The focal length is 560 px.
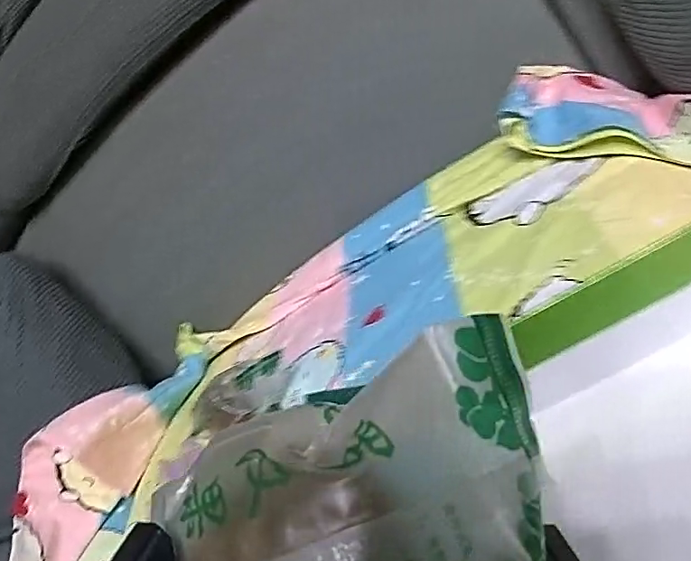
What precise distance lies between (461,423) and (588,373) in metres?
0.224

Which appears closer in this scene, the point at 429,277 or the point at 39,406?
the point at 429,277

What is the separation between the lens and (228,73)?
62.4 centimetres

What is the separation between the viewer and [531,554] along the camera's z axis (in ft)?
0.305

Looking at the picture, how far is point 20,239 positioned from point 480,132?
678 millimetres

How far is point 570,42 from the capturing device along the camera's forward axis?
1.794ft

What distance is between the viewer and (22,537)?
54.2 centimetres

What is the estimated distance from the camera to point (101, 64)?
597 millimetres

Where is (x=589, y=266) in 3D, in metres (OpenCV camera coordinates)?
(0.171, -0.015, 0.366)

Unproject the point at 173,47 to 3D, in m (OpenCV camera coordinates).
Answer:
(-0.206, -0.294, 0.620)

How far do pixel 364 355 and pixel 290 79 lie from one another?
1.122 feet

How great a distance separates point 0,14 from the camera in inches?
23.46

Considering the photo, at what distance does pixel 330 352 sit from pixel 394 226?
167 millimetres

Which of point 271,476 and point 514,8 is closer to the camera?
point 271,476

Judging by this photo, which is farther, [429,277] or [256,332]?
[256,332]

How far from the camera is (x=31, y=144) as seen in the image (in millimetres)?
648

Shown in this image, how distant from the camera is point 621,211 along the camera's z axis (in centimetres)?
38.2

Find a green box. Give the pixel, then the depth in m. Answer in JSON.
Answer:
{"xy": [659, 284], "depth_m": 0.258}
